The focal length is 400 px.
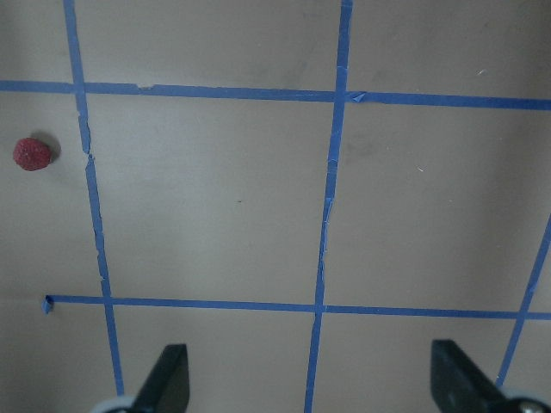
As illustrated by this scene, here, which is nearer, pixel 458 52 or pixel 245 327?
pixel 458 52

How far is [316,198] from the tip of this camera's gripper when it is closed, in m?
0.259

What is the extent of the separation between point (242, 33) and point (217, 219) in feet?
0.596

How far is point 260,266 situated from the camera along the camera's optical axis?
43.9cm

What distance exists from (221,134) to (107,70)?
117 mm

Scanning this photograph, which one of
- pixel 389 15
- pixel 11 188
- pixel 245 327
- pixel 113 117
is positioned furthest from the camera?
pixel 245 327

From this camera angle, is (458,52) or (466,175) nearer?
(458,52)

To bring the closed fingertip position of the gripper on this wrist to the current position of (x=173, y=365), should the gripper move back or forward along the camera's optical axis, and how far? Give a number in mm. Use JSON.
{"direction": "back", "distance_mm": 32}

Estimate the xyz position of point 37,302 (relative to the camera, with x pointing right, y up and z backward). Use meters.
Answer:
(-0.277, -0.109, -0.461)

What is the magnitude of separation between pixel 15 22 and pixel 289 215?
30.6 centimetres

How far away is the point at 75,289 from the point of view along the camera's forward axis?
0.453 m

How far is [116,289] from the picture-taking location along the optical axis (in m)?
0.453

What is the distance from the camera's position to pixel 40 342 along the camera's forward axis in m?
0.483

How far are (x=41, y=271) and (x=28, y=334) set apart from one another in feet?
0.311

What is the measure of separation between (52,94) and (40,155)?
0.059 m

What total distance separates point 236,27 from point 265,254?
226 millimetres

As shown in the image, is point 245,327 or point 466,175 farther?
point 245,327

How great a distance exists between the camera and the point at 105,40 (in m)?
0.355

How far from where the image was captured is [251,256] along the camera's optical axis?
43.5 centimetres

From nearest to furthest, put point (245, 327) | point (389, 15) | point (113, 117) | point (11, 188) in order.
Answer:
1. point (389, 15)
2. point (113, 117)
3. point (11, 188)
4. point (245, 327)

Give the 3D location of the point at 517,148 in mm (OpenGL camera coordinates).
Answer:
(234, 58, -387)

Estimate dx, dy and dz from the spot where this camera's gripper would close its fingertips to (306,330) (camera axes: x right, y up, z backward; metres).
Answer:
(0.023, -0.087, -0.310)

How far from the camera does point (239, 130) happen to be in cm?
38.4

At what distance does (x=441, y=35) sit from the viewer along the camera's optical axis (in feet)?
1.149

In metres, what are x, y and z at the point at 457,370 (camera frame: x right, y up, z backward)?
(0.056, -0.050, -0.124)

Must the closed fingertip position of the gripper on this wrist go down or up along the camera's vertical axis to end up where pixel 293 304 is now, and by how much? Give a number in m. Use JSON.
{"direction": "down", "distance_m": 0.052}

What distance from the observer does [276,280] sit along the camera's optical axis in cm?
44.6
